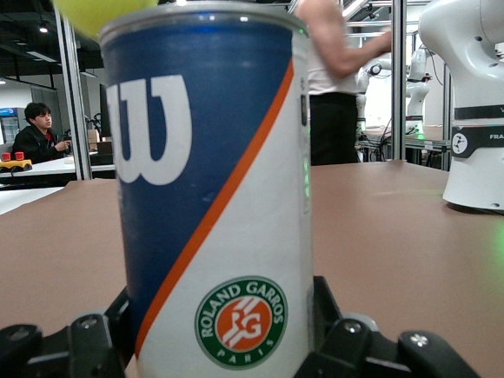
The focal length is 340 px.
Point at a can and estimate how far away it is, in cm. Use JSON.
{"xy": [208, 97], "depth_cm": 9.0}
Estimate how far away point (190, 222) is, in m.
0.096
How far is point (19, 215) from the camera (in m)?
0.768
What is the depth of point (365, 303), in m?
0.330
